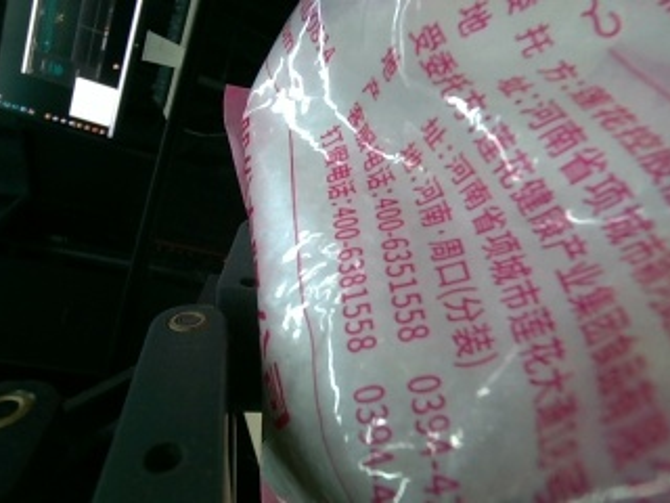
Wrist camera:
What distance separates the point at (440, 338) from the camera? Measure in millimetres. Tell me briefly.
Roughly 72mm from the viewpoint.

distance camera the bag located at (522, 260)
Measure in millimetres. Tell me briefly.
74mm.

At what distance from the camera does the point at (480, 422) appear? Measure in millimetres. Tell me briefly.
Maybe 65mm.

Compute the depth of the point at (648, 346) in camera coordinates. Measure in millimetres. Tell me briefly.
Roughly 64mm from the viewpoint.

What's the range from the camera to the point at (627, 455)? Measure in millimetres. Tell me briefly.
Approximately 62mm.

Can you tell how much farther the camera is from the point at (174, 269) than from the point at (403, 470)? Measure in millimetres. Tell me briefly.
It's 1490mm deeper.

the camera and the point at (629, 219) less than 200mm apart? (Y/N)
Y

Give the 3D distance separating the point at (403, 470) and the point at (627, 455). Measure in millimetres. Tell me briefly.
About 30mm, straight-line.

